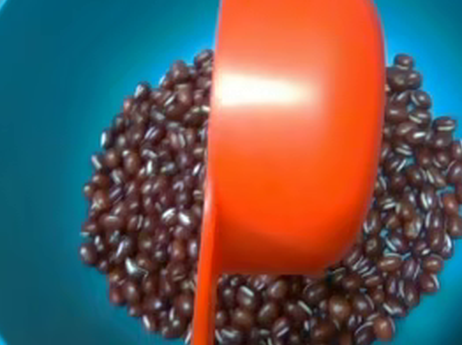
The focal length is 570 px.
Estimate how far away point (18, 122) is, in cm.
17.7
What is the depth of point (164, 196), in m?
0.19
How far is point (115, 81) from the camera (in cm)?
20.6
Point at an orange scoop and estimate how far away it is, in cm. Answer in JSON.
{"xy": [298, 88], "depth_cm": 9.6}
